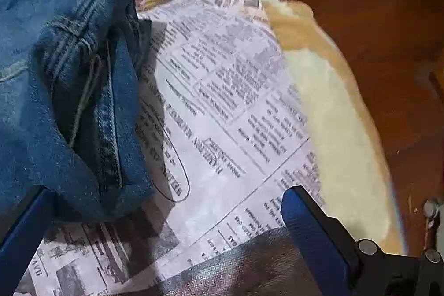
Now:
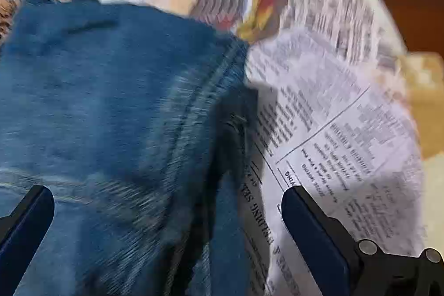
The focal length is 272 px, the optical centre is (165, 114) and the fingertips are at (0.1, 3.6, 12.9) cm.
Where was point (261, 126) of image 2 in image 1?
[154, 41]
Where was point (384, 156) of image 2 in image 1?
[244, 46]
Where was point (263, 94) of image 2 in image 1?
[156, 26]
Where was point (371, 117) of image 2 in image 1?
[235, 28]
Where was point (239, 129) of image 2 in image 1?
[132, 25]
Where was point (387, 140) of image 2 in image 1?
[247, 38]
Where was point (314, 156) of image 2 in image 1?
[190, 49]
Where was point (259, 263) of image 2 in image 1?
[156, 118]
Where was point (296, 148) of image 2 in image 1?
[177, 47]
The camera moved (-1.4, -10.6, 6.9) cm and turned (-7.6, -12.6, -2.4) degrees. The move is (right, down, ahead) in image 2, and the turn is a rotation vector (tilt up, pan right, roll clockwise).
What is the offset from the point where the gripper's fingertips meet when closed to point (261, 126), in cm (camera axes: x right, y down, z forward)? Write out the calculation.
In image 1: (154, 41)
Lens distortion: small
Without the rotation = (154, 41) rotated by (7.6, 12.6, 2.4) degrees = (219, 0)
Disparity in y = 0 - 126 = -126 px
Pixels from centre = 0 - 114 = -114 px
Depth = (focal length * move down - pixels from centre * move ahead) / disparity = (272 * (-10.6) - (-114) * 6.9) / (-126) = (-2883.2 - (-786.6)) / (-126) = -2096.6 / (-126) = 16.6 cm
Right of the camera: about 6.1 cm
Down from the camera: about 0.7 cm
Offset = (right, down, depth) - fingertips = (6.1, 0.7, 16.6) - (0.1, 3.6, 12.9) = (6.0, -2.9, 3.7) cm
Would closing now pinch that exact spot? no
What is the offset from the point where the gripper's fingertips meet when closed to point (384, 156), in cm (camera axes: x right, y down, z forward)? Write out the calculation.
In image 1: (244, 46)
Lens distortion: too large to triangulate
Depth: about 11.9 cm
Right of the camera: about 12.7 cm
Down from the camera: about 2.4 cm
Offset = (right, down, depth) - fingertips = (12.7, 2.4, 11.9) - (0.1, 3.6, 12.9) = (12.6, -1.2, -1.0) cm
Would closing now pinch that exact spot? no
